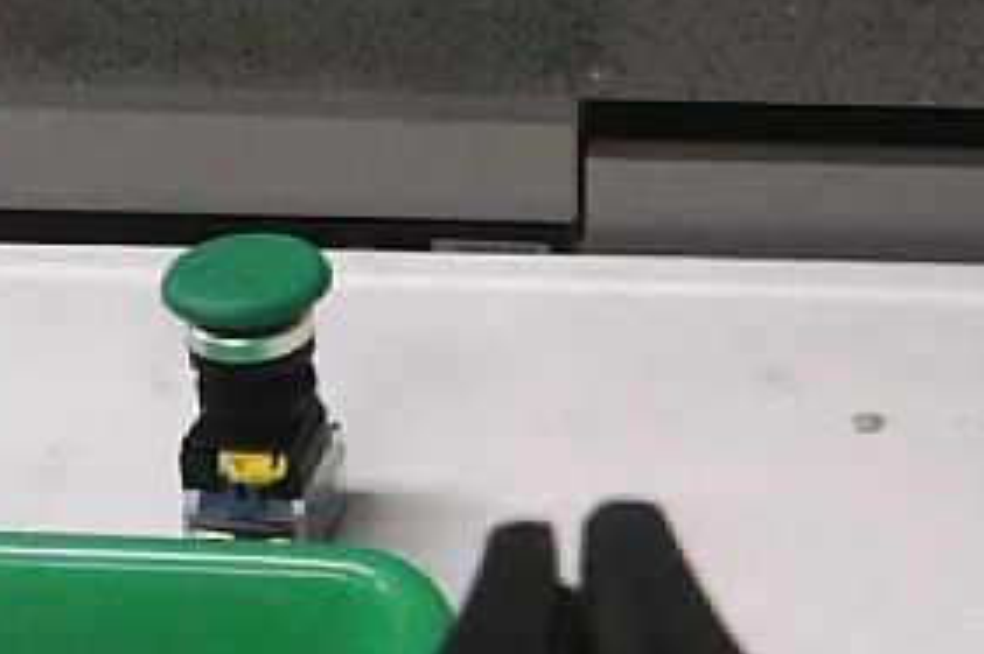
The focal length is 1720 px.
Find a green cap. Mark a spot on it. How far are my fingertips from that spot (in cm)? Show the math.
Where the fingertips would meet: at (604, 645), depth ≈ 11.7 cm
Green cap: at (257, 281), depth ≈ 38.9 cm
Forward = object depth − fingertip depth = 38.9 − 11.7 = 27.2 cm
Right of the fingertips ≈ -7.1 cm
Down from the fingertips ≈ -0.7 cm
Straight-line distance = √(forward² + right² + down²) = √(27.2² + (-7.1)² + (-0.7)²) = 28.1 cm
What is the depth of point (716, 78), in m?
0.520
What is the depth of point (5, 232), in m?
0.579
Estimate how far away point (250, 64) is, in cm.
53.0
